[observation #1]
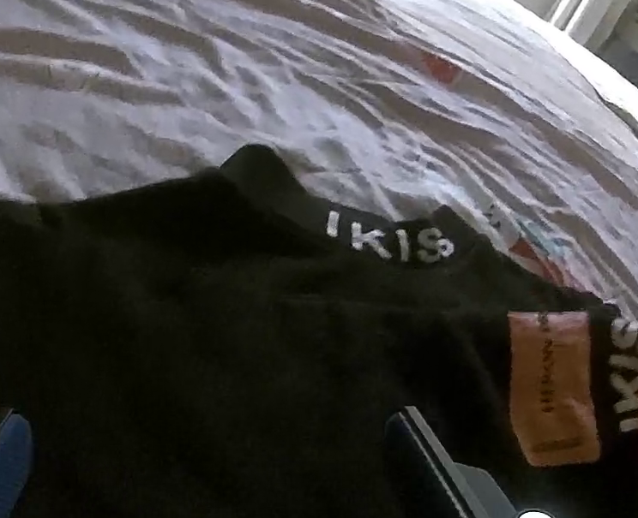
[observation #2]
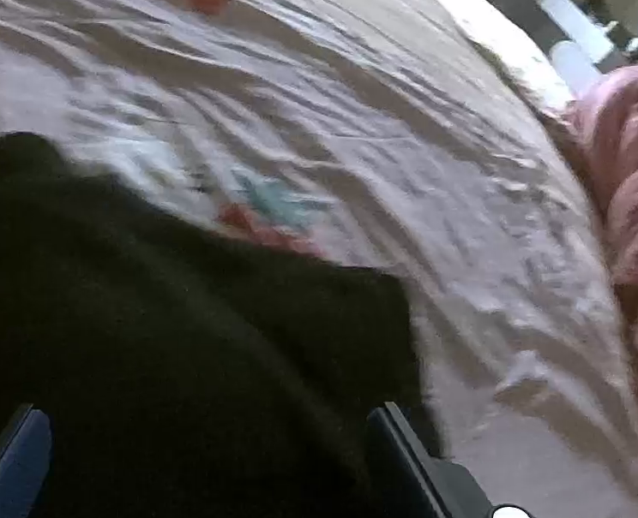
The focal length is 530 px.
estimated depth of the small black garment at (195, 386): 16.7 cm
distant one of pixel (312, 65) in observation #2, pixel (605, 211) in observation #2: pixel (605, 211) in observation #2
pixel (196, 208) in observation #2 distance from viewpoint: 28.3 cm
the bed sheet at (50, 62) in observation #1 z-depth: 25.1 cm
